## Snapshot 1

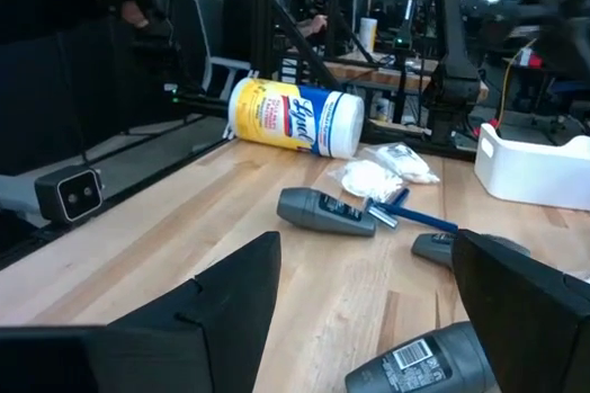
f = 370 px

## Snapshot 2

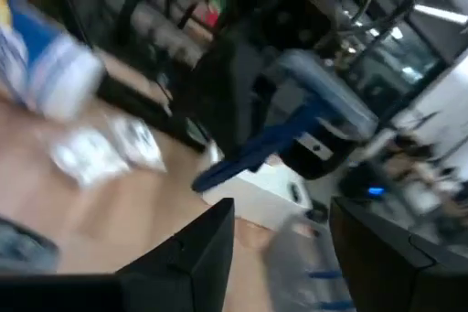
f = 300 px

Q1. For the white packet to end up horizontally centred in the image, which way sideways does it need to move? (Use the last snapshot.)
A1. right

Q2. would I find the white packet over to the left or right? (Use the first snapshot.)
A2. right

